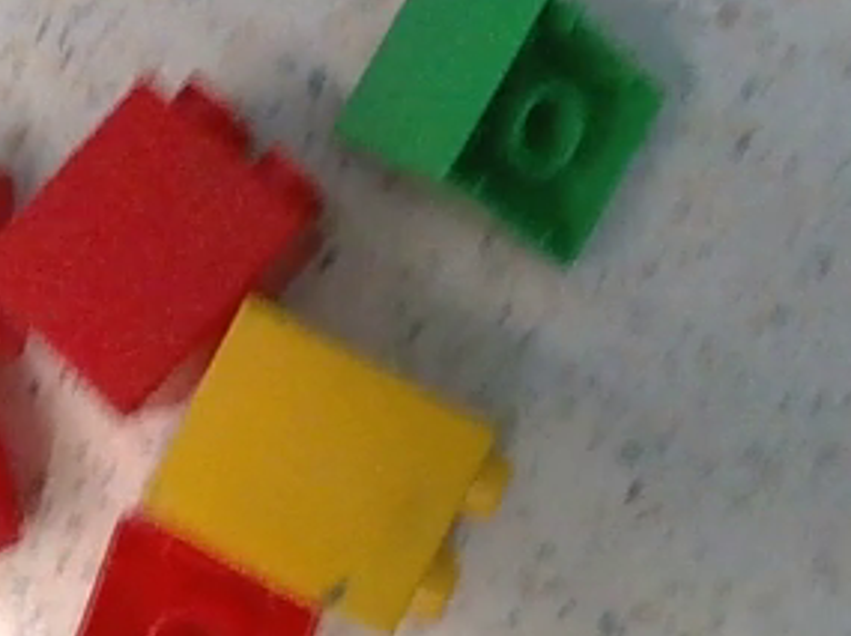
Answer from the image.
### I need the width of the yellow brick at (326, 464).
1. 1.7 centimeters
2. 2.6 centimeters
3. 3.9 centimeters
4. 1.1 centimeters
3. 3.9 centimeters

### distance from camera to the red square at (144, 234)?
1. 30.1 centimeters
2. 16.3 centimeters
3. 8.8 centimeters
2. 16.3 centimeters

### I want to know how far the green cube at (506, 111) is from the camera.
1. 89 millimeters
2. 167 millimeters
2. 167 millimeters

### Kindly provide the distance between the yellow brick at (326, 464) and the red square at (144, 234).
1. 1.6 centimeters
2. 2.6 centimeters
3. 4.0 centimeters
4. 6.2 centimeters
3. 4.0 centimeters

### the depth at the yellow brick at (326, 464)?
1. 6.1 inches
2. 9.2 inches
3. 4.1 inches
1. 6.1 inches

